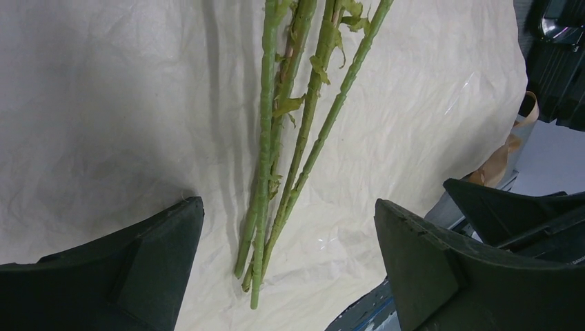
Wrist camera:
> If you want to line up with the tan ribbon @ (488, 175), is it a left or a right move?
Right.
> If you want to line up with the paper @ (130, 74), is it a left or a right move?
Left.
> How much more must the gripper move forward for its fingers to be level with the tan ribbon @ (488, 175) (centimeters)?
16.6 centimeters.
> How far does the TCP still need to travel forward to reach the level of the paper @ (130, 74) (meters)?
0.014 meters.
